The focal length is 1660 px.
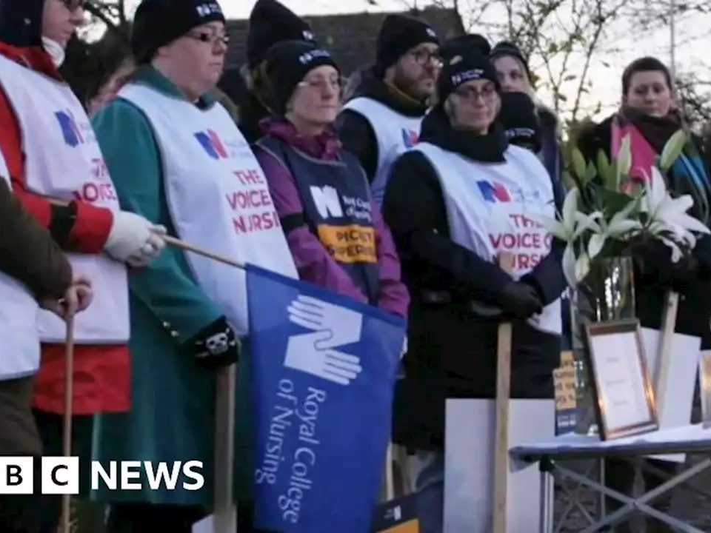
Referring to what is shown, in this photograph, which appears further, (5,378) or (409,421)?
(409,421)

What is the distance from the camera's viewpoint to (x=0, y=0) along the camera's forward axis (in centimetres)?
389

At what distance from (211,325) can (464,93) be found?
1613mm

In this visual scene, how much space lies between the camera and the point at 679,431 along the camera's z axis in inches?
203

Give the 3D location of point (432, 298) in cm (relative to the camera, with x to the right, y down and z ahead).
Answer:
(25, 10, 533)

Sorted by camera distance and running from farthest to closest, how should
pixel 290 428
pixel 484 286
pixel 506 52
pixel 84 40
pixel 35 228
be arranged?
pixel 84 40 > pixel 506 52 > pixel 484 286 > pixel 290 428 > pixel 35 228

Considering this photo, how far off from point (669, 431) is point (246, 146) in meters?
1.69

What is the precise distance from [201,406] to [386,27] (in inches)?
82.6

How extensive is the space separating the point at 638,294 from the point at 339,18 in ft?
47.6

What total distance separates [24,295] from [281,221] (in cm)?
129

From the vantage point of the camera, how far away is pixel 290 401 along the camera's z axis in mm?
4182

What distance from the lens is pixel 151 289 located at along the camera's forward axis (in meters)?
4.13

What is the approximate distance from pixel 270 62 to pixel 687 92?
1049 inches

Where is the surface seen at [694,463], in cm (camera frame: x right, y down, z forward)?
(126, 73, 614)

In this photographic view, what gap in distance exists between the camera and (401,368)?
538cm

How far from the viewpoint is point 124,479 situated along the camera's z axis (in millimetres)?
4147

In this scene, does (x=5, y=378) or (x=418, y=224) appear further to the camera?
(x=418, y=224)

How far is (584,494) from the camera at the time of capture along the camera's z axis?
779cm

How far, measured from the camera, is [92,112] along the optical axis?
4.85 m

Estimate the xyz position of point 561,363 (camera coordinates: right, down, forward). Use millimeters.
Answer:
(671, 318, 5389)

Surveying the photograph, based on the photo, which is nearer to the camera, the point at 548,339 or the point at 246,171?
the point at 246,171

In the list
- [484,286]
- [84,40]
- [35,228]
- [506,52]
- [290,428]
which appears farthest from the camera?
[84,40]

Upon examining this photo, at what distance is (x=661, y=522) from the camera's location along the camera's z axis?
591cm
